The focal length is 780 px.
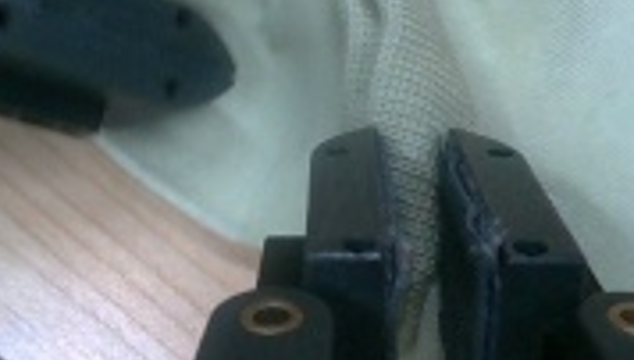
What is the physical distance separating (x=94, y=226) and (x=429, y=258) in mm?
66

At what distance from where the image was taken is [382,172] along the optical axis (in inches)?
3.68

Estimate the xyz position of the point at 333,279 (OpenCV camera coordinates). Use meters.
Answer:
(0.002, 0.010, 0.078)

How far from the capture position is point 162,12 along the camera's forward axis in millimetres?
118

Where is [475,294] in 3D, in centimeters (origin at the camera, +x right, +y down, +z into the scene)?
(1.7, 1.2, 8.2)

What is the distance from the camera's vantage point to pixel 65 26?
108 mm

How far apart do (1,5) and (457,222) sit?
0.214 ft

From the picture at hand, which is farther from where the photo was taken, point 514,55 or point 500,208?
point 514,55

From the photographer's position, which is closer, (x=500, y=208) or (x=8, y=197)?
(x=500, y=208)

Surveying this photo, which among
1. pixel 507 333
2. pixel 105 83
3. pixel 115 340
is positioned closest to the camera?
pixel 507 333

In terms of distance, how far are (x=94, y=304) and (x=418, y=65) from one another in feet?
0.23

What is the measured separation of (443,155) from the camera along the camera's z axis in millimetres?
101

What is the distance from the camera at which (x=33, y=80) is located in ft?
0.36

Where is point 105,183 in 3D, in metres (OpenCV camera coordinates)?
(-0.038, 0.001, 0.141)

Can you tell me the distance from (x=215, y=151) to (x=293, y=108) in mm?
17

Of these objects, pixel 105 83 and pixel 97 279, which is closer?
pixel 105 83

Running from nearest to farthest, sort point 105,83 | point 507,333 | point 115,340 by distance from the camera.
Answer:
point 507,333 → point 105,83 → point 115,340

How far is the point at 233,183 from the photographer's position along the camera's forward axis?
135mm

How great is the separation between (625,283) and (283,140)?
2.26 inches

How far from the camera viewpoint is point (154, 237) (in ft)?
0.45

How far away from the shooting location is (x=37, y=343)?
134 mm

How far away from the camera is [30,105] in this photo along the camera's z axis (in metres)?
0.11
